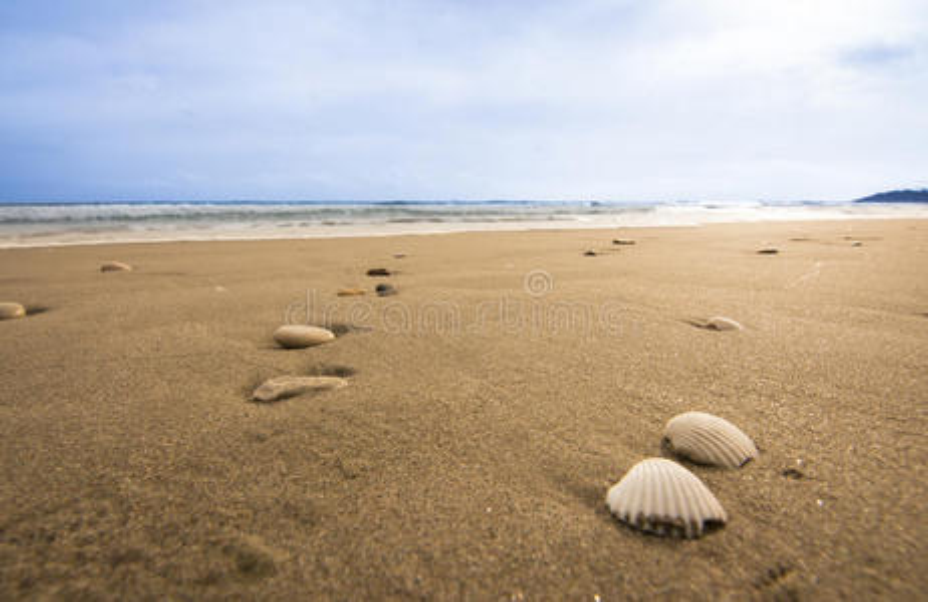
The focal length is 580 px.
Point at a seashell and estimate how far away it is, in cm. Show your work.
Pixel: (665, 500)
Edge pixels: (611, 488), (726, 516)
Size in the image = sqrt((726 - 611)^2 + (516 - 488)^2) = 118 px
Real size: about 4.9 cm
Depth = focal length * real size / size in the image = 580 * 4.9 / 118 = 24.1 cm
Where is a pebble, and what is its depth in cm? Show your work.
Pixel: (294, 388)
Edge pixels: (252, 394), (346, 382)
Size in the image = sqrt((346 - 252)^2 + (394 - 382)^2) = 95 px
Real size: about 5.7 cm
Depth = focal length * real size / size in the image = 580 * 5.7 / 95 = 34.8 cm
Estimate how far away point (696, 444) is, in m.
0.28
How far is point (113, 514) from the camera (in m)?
0.24
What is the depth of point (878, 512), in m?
0.24
